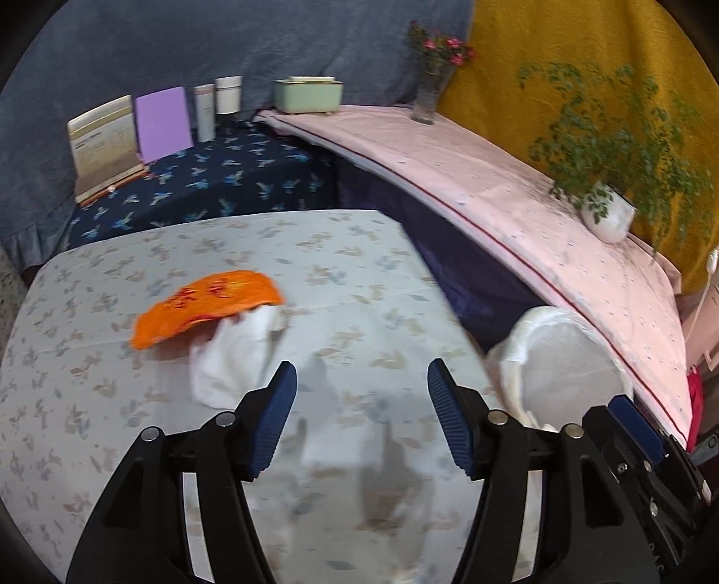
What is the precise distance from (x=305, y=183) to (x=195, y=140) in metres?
0.419

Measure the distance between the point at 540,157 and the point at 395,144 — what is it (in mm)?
388

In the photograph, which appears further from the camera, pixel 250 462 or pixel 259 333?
pixel 259 333

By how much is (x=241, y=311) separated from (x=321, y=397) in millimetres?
96

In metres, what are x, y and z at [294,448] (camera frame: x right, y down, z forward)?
(-0.051, 0.120, 0.184)

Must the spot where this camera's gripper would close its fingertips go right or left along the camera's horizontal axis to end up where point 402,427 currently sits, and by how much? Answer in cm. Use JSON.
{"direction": "right", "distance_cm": 3.5}

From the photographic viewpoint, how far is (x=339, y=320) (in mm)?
273

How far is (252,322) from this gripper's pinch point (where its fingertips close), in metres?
0.111

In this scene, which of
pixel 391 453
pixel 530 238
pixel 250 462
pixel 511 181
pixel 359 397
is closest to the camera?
pixel 250 462

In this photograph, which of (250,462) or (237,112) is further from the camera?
(237,112)

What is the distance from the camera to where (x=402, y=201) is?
652mm

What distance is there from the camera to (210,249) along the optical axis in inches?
12.31

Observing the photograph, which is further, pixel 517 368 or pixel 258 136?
pixel 258 136

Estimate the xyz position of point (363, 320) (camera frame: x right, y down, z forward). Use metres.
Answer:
(0.003, 0.028, 0.278)

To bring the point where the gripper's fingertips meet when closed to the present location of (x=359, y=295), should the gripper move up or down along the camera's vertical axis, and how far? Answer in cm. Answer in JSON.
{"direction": "up", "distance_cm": 3.0}

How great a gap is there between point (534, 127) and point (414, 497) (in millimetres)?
1091

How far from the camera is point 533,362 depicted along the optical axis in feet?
1.243

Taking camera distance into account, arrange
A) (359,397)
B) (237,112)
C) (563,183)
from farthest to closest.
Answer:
1. (237,112)
2. (563,183)
3. (359,397)

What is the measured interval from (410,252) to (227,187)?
1.407 feet

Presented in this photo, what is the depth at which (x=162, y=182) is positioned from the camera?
47.7 cm

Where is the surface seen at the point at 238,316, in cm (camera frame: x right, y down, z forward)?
(-9.7, 2.0, 20.6)

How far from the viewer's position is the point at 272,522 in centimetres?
14.0

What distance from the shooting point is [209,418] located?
0.605ft

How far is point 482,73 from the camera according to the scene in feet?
2.374

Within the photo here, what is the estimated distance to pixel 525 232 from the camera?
383mm

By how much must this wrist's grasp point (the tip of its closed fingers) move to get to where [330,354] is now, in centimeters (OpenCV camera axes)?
(-2.7, 2.2, 11.5)

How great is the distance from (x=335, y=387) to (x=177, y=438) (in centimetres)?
16.7
